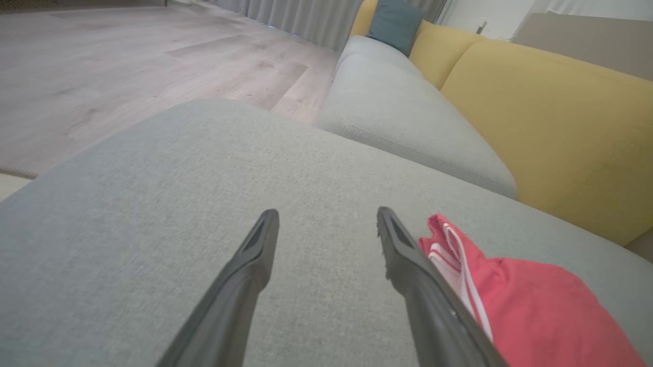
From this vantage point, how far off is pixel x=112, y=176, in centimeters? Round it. 22
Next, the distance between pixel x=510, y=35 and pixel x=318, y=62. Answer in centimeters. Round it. 160
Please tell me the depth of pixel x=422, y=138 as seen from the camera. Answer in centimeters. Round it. 63
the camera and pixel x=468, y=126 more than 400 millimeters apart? yep
